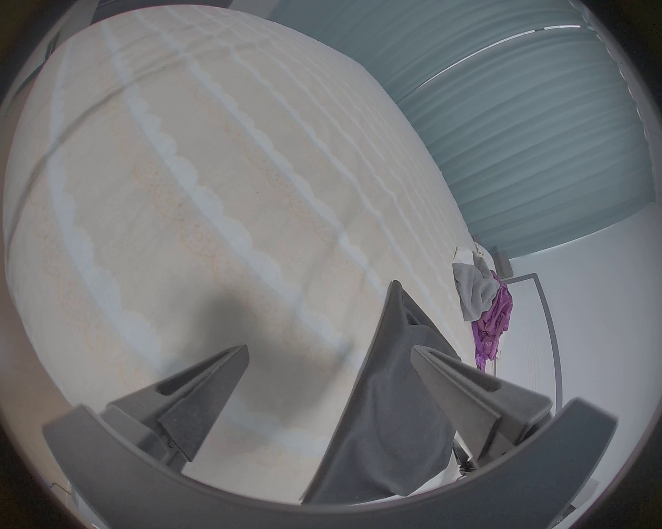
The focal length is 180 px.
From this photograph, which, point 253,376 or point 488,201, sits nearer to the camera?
point 253,376

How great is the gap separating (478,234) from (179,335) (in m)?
1.97

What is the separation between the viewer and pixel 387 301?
18.6 cm

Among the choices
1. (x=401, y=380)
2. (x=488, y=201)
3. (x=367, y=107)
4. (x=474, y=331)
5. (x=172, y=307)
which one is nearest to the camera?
(x=172, y=307)

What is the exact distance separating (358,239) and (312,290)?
7.9 centimetres

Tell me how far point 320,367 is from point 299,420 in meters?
0.04

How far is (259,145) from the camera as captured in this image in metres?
0.13

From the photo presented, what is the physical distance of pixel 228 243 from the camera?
9.9 cm

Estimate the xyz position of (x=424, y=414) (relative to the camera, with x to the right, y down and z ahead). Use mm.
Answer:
(114, 182, 161)

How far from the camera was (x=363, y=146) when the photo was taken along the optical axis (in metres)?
0.26

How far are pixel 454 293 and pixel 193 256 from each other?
48.9 cm

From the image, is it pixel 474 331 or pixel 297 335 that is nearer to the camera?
pixel 297 335

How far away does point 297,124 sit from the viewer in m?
0.17

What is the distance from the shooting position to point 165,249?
0.243 feet

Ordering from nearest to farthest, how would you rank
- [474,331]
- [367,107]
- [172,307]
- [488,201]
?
[172,307], [367,107], [474,331], [488,201]

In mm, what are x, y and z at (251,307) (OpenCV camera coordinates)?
(-46, 25, 99)

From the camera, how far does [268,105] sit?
0.15 meters

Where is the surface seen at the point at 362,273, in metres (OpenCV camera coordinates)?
(0.031, 0.008, 0.170)

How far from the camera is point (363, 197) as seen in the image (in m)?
0.21

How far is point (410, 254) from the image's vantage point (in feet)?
0.83

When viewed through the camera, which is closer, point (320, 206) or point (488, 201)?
point (320, 206)

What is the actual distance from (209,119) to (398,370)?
275 millimetres

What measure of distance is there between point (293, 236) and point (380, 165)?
0.775 feet
